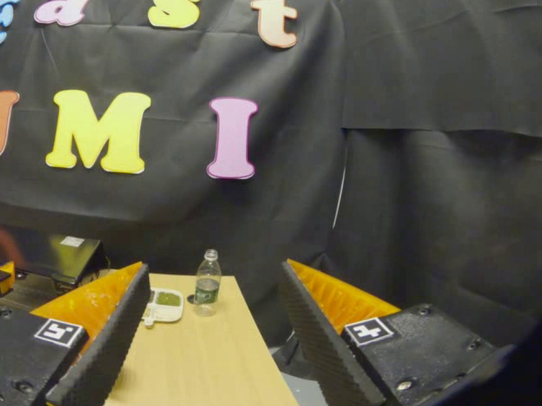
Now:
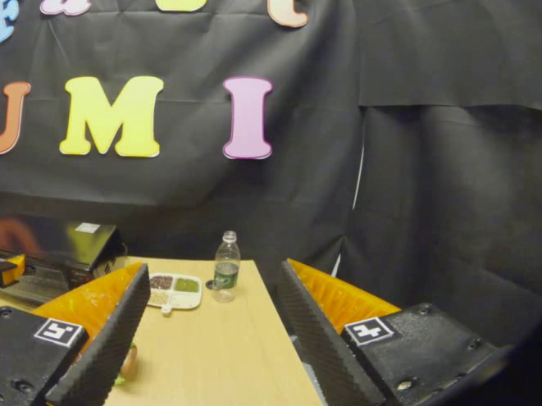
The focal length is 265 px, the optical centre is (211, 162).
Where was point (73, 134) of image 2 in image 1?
[59, 146]
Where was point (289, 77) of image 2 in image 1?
[275, 98]
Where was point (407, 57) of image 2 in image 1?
[393, 80]
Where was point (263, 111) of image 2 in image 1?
[248, 132]
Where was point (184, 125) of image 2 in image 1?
[169, 143]
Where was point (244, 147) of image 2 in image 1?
[228, 167]
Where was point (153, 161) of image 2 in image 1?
[138, 178]
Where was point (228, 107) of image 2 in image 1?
[213, 126]
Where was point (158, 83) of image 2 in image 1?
[146, 100]
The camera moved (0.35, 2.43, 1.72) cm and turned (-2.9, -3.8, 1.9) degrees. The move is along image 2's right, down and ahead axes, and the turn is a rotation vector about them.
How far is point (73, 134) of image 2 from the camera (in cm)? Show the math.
In image 1: (59, 146)
Lens distortion: too large to triangulate
Depth by eye ≈ 81.1 cm
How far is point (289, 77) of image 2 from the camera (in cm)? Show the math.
In image 1: (275, 98)
Lens distortion: too large to triangulate
Depth by eye ≈ 82.8 cm
